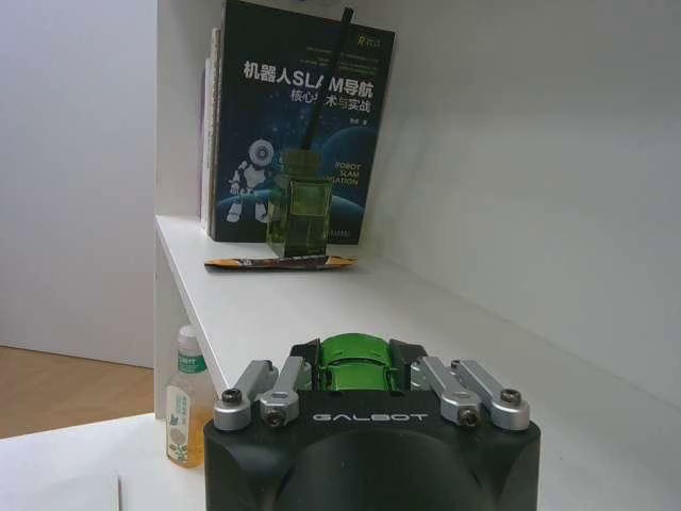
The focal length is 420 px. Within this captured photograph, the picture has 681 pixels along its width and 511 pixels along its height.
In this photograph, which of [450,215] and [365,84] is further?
[365,84]

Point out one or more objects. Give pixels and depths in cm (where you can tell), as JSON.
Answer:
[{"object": "flat wrapper", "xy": [282, 263], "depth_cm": 40.8}, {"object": "small green ring", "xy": [356, 361]}, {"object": "stick", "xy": [321, 100], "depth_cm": 41.8}]

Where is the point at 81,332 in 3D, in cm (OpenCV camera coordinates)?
(-112.9, 32.3, 183.5)

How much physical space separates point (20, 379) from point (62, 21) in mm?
1434

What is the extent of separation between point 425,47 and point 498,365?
33.4 centimetres

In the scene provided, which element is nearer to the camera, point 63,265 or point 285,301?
point 285,301

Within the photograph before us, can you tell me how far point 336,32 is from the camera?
455mm

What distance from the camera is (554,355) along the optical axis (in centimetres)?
29.4

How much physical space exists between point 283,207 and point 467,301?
0.672 feet

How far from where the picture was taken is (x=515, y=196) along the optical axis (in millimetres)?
339

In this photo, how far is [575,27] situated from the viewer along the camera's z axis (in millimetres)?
290

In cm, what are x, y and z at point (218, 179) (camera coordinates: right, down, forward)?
(-13.4, -9.2, 47.5)

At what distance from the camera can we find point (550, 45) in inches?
12.10

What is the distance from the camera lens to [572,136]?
0.294 metres

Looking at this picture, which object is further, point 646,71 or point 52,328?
point 52,328

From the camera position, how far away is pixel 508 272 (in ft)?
1.139

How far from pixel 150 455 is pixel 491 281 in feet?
1.807

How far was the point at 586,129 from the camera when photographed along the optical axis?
0.937 feet
